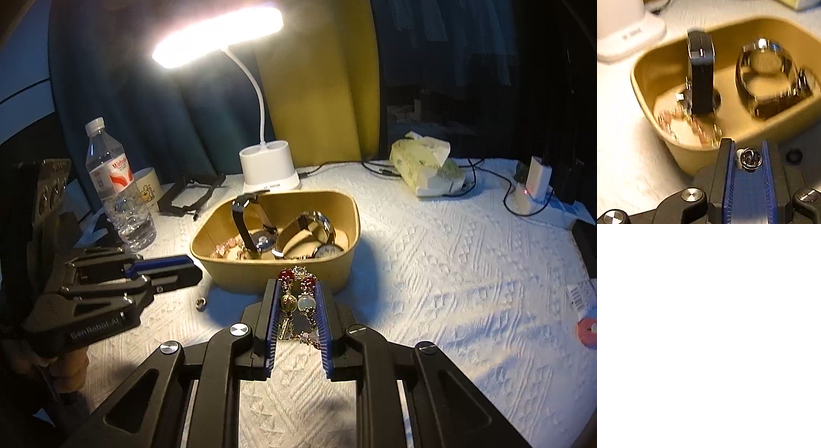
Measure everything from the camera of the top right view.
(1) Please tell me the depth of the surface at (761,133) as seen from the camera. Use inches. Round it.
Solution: 6 in
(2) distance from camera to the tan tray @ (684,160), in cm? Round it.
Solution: 17 cm
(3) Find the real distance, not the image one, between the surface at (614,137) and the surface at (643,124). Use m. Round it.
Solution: 0.03 m
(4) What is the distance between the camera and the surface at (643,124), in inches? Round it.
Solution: 9 in
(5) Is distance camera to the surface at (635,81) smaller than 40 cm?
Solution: Yes
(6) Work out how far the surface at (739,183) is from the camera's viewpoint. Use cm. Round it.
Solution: 18 cm
